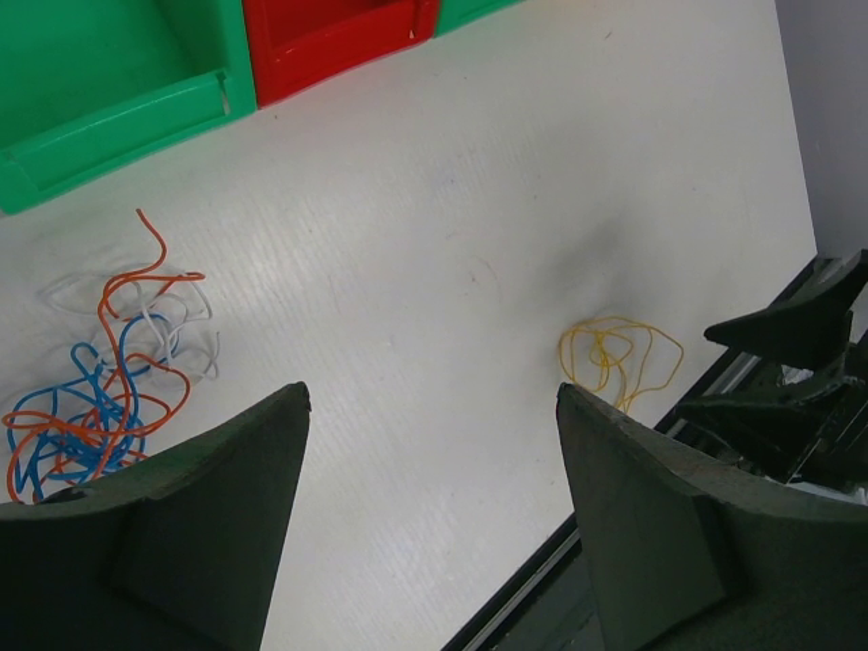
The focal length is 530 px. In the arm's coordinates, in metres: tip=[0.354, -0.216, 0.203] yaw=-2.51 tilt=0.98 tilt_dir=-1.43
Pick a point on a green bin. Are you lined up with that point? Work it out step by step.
Green bin: pixel (110, 80)
Spot straight below the gripper: (249, 347)
Error right in the image ≈ -0.065 m
Error up in the image ≈ 0.132 m
Image right, in the arm's axes = (cos(yaw), sin(yaw)) = (cos(-2.51), sin(-2.51)) = (-0.807, -0.590)
Image up, in the arm's axes = (-sin(yaw), cos(yaw)) = (0.590, -0.807)
Move = error right × image right + error up × image up = -0.065 × (-0.807, -0.590) + 0.132 × (0.590, -0.807) = (0.130, -0.068) m
Goal = tip + move = (0.354, -0.216) + (0.130, -0.068) = (0.484, -0.284) m
Distance to move = √(0.130² + (-0.068)²) = 0.147 m
Lined up (within 0.02 m)? 0.147 ≥ 0.02, so no
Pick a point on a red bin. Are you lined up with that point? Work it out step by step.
Red bin: pixel (305, 41)
Spot straight below the gripper: (249, 347)
Error right in the image ≈ 0.016 m
Error up in the image ≈ 0.153 m
Image right, in the arm's axes = (cos(yaw), sin(yaw)) = (cos(-2.51), sin(-2.51)) = (-0.807, -0.590)
Image up, in the arm's axes = (-sin(yaw), cos(yaw)) = (0.590, -0.807)
Move = error right × image right + error up × image up = 0.016 × (-0.807, -0.590) + 0.153 × (0.590, -0.807) = (0.077, -0.133) m
Goal = tip + move = (0.354, -0.216) + (0.077, -0.133) = (0.431, -0.349) m
Distance to move = √(0.077² + (-0.133)²) = 0.154 m
Lined up (within 0.02 m)? 0.154 ≥ 0.02, so no
